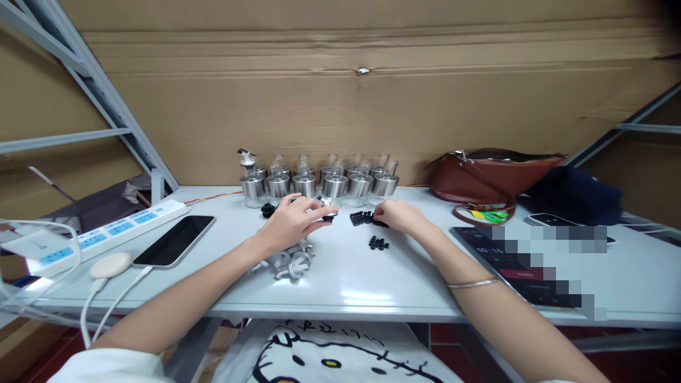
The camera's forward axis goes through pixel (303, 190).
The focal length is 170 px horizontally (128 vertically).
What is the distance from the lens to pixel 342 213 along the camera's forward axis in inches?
16.17

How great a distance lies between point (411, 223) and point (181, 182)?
0.647 metres

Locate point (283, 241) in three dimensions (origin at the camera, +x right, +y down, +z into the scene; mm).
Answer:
(-28, 94, 232)

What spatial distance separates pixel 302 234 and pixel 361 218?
0.645ft

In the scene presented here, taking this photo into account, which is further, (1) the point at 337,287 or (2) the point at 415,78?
(2) the point at 415,78

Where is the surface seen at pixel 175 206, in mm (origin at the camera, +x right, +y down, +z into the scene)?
(-311, 50, 406)

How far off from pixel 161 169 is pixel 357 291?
62.4 centimetres

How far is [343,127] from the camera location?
424 millimetres

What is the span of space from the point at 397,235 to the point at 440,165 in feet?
0.909

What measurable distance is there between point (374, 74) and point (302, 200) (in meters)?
0.374

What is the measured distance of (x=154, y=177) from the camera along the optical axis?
0.495m

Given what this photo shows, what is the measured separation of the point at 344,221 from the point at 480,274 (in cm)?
21.7

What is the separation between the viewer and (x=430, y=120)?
1.280 ft

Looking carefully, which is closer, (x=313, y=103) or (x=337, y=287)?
(x=337, y=287)

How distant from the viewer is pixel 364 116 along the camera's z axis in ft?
1.316

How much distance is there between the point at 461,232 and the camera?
33.6 centimetres

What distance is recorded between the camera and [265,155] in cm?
47.1

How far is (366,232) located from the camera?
350mm

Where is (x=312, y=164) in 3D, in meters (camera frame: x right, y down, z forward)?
(0.025, -0.098, 0.486)

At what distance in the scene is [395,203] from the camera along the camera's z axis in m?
0.316
